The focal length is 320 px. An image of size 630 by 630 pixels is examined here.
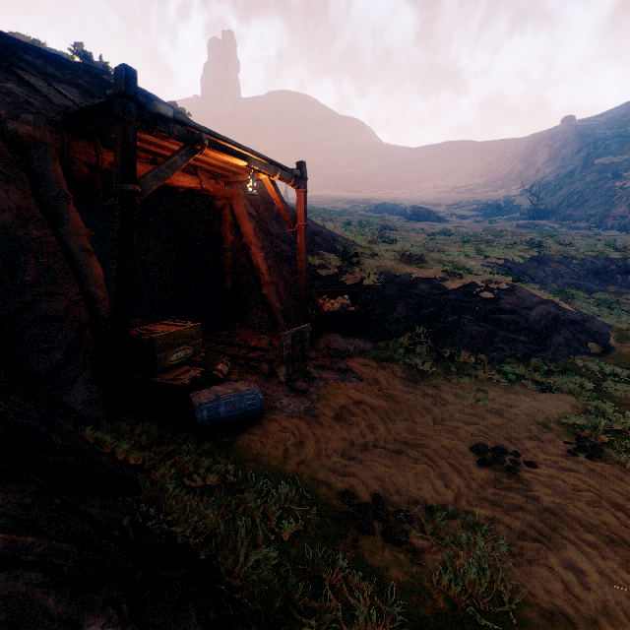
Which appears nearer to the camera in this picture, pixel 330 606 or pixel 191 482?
pixel 330 606

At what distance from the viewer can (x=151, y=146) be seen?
663 centimetres

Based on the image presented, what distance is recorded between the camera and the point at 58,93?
6445 mm

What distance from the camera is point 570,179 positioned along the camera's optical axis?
180ft

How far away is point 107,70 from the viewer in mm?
9953

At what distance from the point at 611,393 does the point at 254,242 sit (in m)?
9.60

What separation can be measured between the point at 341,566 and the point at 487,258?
20.2 meters

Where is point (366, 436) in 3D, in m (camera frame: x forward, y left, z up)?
(5.00, -0.82, -1.93)

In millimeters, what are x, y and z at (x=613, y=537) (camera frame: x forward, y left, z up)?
(3320, -3149, -2350)

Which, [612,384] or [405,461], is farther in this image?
[612,384]

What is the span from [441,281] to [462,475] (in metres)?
7.36

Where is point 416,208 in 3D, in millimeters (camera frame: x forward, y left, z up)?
(51250, -16576, 17377)

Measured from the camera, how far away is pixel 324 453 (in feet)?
14.7

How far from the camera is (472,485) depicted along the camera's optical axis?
4.04m

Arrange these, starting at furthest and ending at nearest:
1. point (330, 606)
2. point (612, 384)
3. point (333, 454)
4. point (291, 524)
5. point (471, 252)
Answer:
point (471, 252)
point (612, 384)
point (333, 454)
point (291, 524)
point (330, 606)

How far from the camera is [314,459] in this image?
4.32 meters

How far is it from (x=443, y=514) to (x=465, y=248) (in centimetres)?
2073

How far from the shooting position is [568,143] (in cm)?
6588

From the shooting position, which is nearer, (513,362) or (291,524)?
(291,524)

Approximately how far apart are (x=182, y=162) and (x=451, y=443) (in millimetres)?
6376

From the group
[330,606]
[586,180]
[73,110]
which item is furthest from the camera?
[586,180]

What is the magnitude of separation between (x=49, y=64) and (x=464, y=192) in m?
83.2

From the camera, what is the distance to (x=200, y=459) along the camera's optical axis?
3.88 metres
